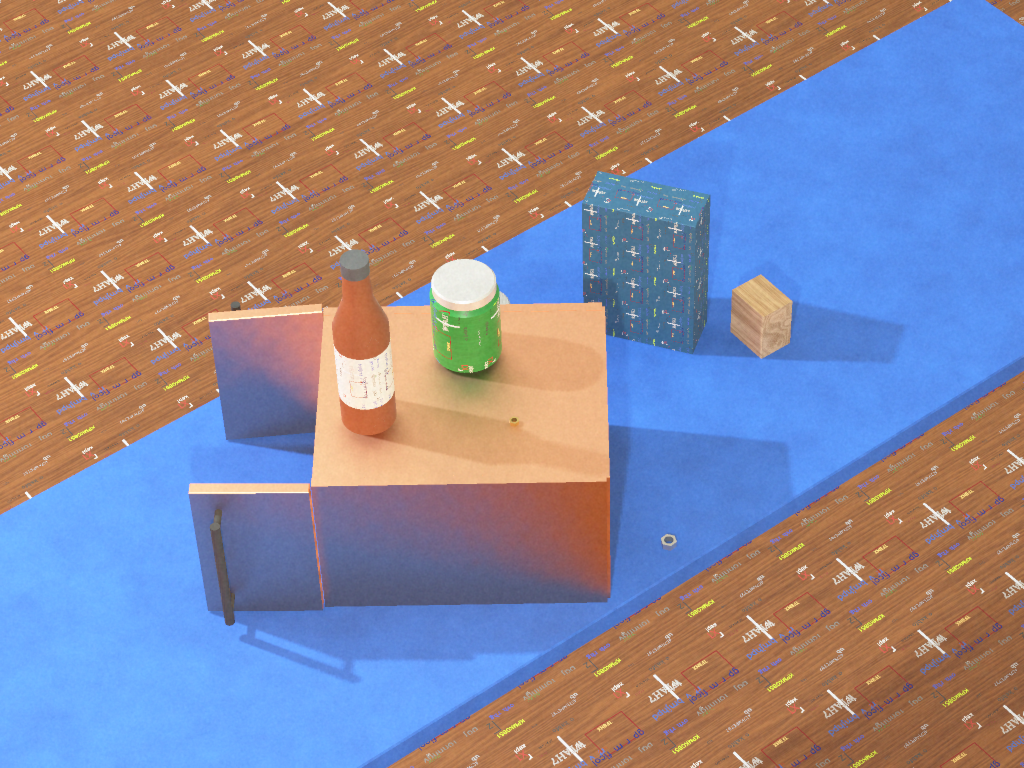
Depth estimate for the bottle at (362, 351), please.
9.6 feet

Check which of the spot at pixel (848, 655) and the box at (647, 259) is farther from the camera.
the spot at pixel (848, 655)

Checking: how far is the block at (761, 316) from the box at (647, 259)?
0.5 feet

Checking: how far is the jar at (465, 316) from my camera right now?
9.9 feet

